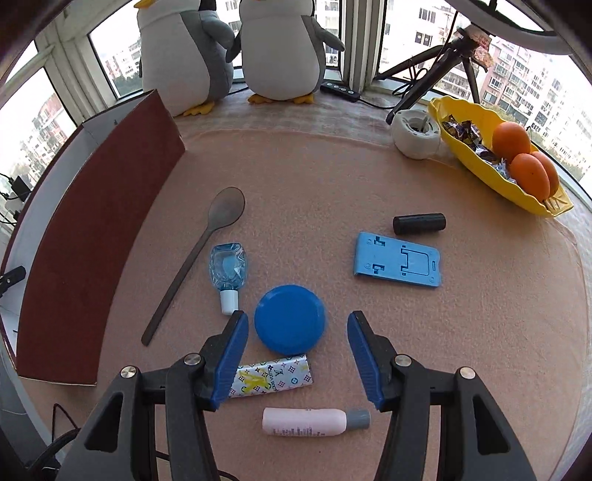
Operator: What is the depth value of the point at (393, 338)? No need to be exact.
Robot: 6 inches or so.
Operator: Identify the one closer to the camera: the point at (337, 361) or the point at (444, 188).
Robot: The point at (337, 361) is closest.
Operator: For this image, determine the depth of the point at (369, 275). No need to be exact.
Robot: Roughly 7 inches.
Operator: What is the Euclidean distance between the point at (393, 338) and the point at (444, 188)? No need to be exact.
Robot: ~7 inches
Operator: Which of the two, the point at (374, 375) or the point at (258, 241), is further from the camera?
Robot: That's the point at (258, 241).
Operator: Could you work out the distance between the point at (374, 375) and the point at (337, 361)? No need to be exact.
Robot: Just about 3 inches.
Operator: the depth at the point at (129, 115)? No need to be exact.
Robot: The point at (129, 115) sits about 6 inches away.
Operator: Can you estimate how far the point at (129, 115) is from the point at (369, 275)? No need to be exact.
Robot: That's roughly 11 inches.
